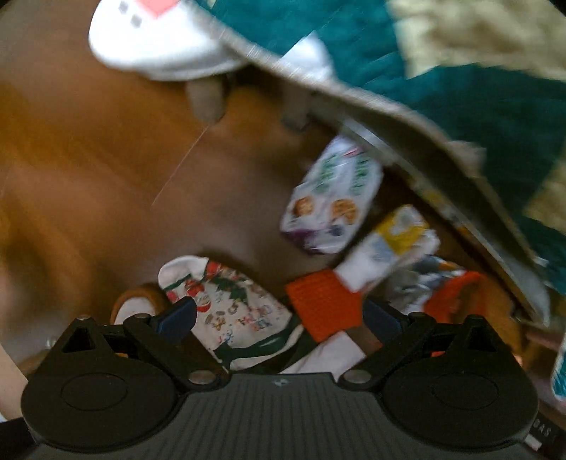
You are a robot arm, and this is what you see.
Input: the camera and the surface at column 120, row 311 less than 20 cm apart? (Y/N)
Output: N
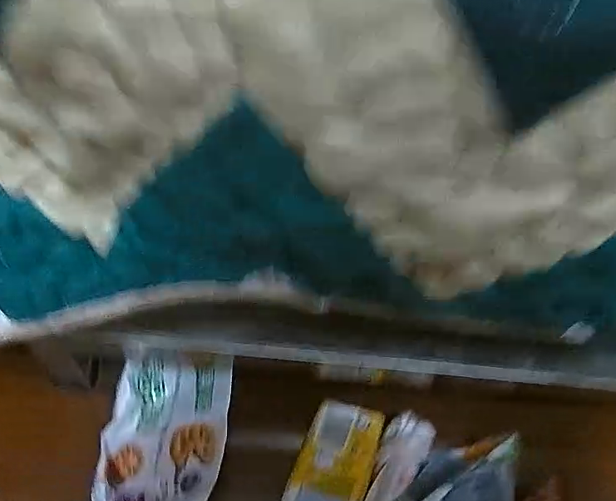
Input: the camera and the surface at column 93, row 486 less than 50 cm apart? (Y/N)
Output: Y
